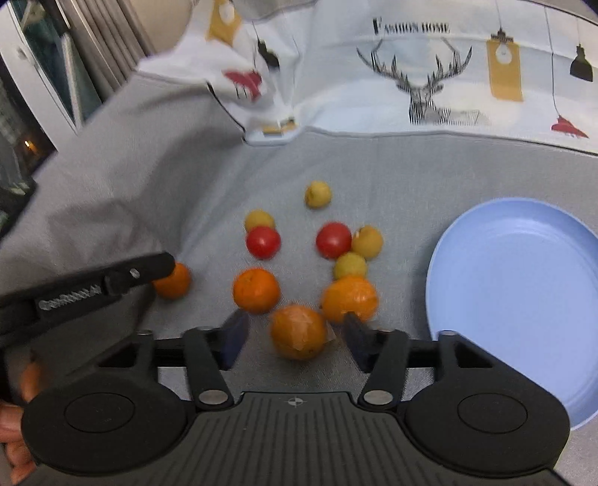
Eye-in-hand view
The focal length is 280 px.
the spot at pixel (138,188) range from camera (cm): 23.7
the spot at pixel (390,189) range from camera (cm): 27.5
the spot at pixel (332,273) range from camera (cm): 23.5
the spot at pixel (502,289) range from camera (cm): 17.5
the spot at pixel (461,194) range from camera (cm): 24.4
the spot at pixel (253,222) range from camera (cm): 27.1
